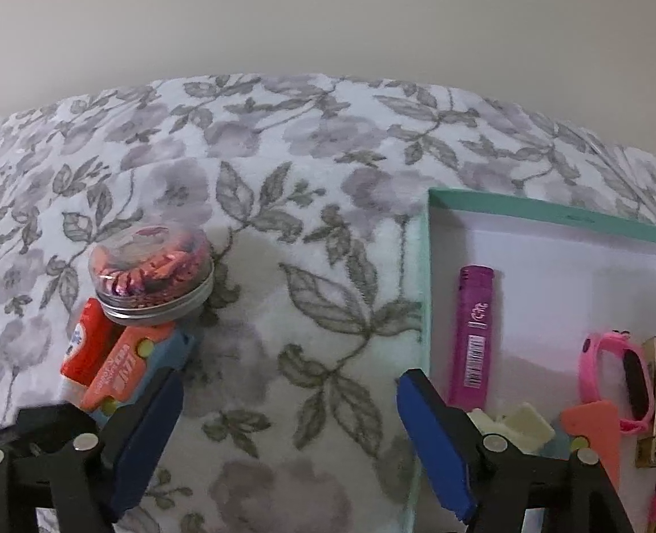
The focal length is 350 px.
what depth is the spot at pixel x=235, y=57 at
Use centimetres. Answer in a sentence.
Looking through the camera, the spot at pixel x=235, y=57 is about 32.9 cm away.
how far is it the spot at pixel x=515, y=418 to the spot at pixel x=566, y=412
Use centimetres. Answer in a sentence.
The spot at pixel x=566, y=412 lies at a distance from the spot at pixel x=515, y=418 of about 3.3 cm.
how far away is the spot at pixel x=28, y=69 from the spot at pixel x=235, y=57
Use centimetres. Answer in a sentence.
The estimated distance from the spot at pixel x=28, y=69 to the spot at pixel x=235, y=57 is 39.6 cm.
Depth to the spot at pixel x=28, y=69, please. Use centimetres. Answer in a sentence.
The distance between the camera and the spot at pixel x=28, y=69 comes out to 34.8 cm.
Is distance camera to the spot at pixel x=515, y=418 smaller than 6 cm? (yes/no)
No.
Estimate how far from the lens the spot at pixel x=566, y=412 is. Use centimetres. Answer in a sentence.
Measured from the camera, the spot at pixel x=566, y=412 is 12.7 cm away.
